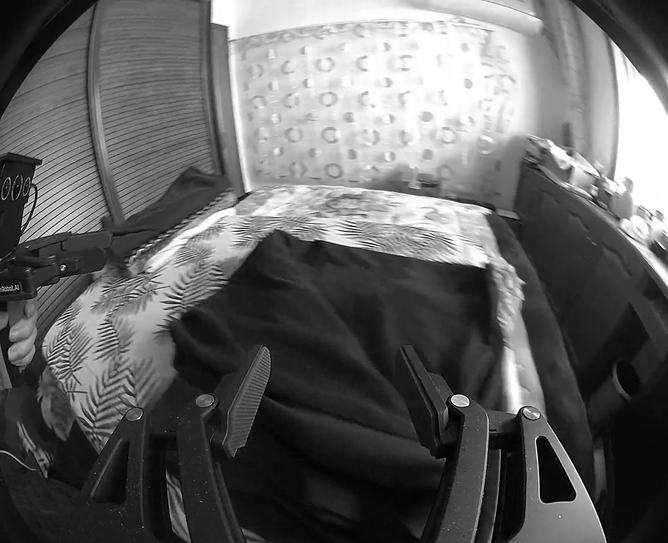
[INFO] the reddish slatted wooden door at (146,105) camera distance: 0.69 m.
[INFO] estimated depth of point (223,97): 1.66 m.
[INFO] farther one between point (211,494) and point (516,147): Point (516,147).
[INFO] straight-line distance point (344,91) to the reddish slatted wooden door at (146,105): 1.44 m.
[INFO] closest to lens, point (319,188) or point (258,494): Point (258,494).
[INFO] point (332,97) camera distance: 1.64 m.
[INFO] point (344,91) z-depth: 1.59 m.
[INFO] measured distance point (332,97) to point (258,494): 2.19 m.
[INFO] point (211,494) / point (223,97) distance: 2.46 m.
